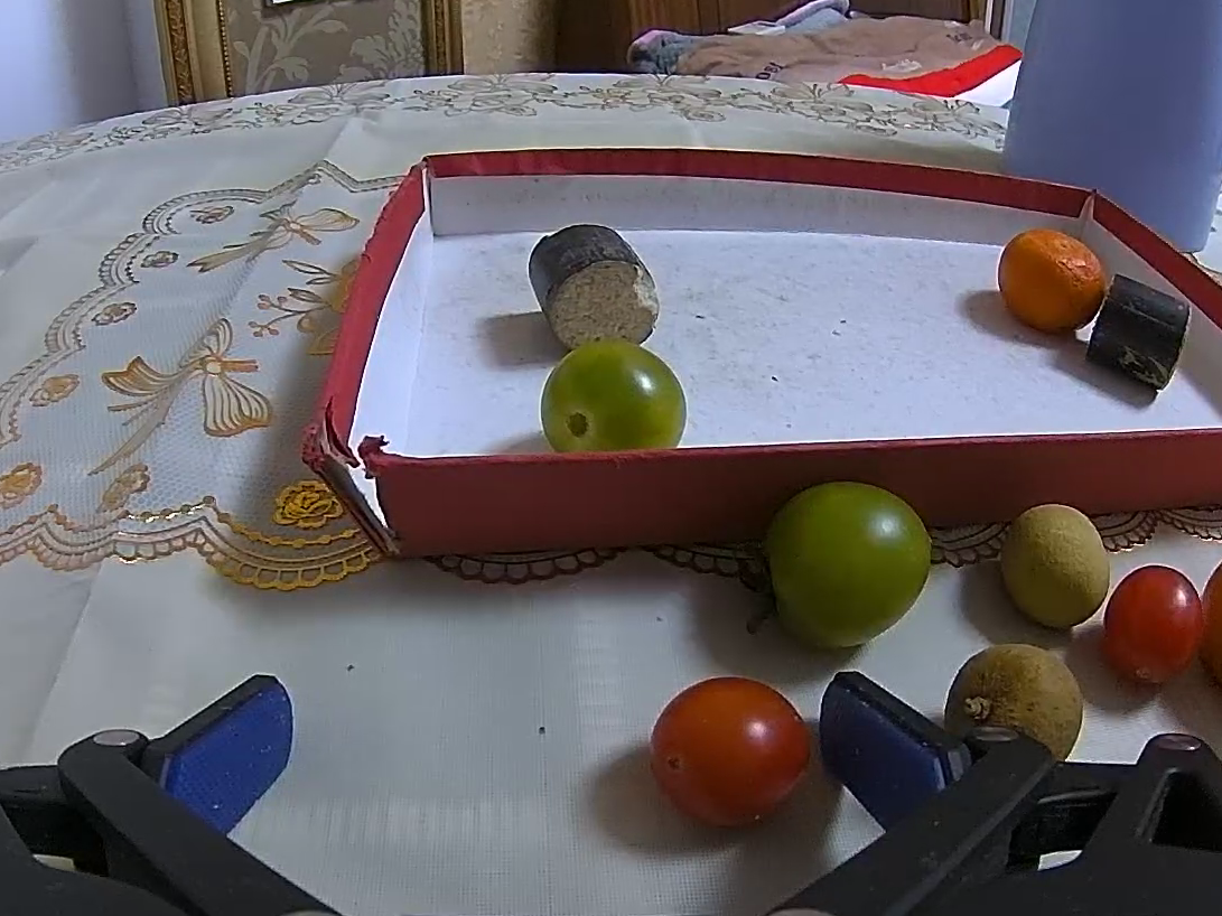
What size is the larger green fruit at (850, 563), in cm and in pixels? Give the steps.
Physical size: about 3.1 cm
Endpoints: (834, 483), (866, 638)
Size in the image = sqrt((866 - 834)^2 + (638 - 483)^2) = 158 px
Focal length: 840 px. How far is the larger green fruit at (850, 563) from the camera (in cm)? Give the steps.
Depth = focal length * physical size / size in the image = 840 * 3.1 / 158 = 16.5 cm
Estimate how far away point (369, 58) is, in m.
0.910
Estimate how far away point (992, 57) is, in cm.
143.6
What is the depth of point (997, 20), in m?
2.717
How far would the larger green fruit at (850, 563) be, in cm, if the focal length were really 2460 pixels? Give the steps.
Depth = focal length * physical size / size in the image = 2460 * 3.1 / 158 = 48.3 cm
